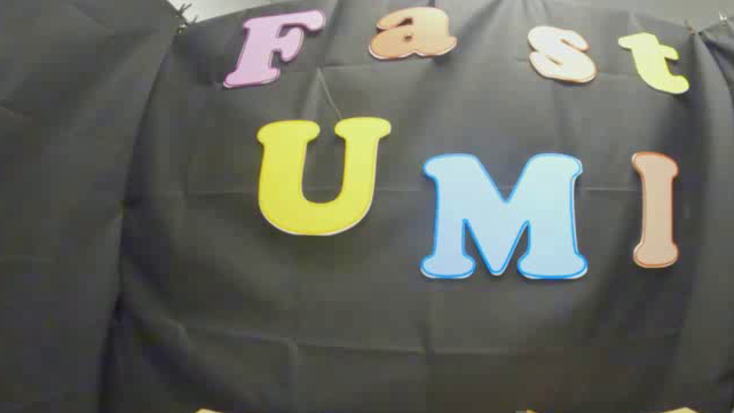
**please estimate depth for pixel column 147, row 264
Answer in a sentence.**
The distance between the camera and pixel column 147, row 264 comes out to 0.990 m.

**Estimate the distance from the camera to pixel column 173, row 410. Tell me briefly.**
The depth at pixel column 173, row 410 is 0.870 m.

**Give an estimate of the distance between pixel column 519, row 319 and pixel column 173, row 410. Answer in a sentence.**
Measured in 3D, the distance from pixel column 519, row 319 to pixel column 173, row 410 is 1.087 m.

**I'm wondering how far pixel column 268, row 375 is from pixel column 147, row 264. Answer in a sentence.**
The vector from pixel column 147, row 264 to pixel column 268, row 375 has a length of 0.541 m.

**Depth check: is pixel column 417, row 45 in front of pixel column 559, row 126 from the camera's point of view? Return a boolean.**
False

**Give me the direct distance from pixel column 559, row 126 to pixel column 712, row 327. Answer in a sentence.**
A string stretched from pixel column 559, row 126 to pixel column 712, row 327 would measure 0.819 m.

